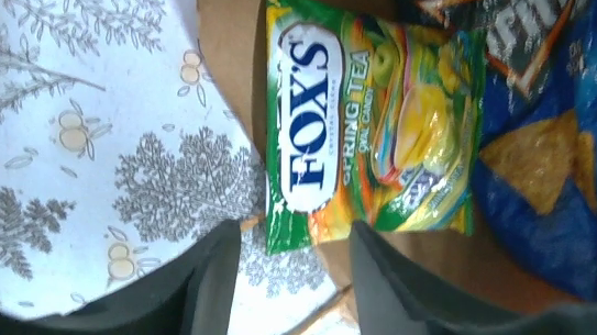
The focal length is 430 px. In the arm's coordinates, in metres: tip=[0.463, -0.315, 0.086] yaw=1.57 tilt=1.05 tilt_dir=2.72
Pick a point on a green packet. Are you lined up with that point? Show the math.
Green packet: pixel (375, 99)
Spot straight below the gripper: (206, 218)
Offset right in the image ≈ 0.083 m
Offset up in the image ≈ 0.063 m
Image right, in the arm's axes = (cos(yaw), sin(yaw)) = (cos(1.57), sin(1.57)) = (0.001, 1.000)
Image up, in the arm's axes = (-sin(yaw), cos(yaw)) = (-1.000, 0.001)
Move = offset right * image right + offset up * image up = 0.083 * (0.001, 1.000) + 0.063 * (-1.000, 0.001) = (-0.063, 0.083) m
Target = tip + move = (0.463, -0.315) + (-0.063, 0.083) = (0.400, -0.232) m
Length of the move = sqrt((-0.063)^2 + 0.083^2) = 0.104 m
Lined up (within 0.02 m)? 0.104 >= 0.02, so no
